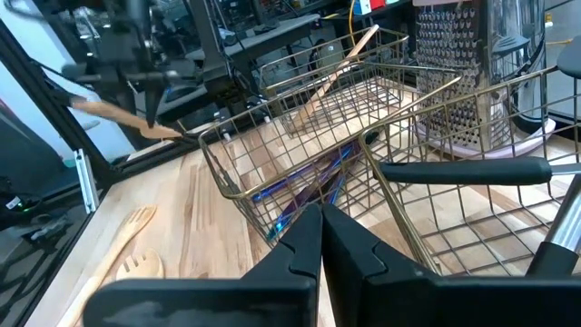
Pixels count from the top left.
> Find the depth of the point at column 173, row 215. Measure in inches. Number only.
19.7
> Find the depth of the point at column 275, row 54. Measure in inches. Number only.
45.4
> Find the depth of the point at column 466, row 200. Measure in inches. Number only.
12.7
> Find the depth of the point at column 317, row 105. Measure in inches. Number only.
25.9
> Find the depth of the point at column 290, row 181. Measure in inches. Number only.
18.3
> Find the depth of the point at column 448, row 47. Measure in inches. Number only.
12.9
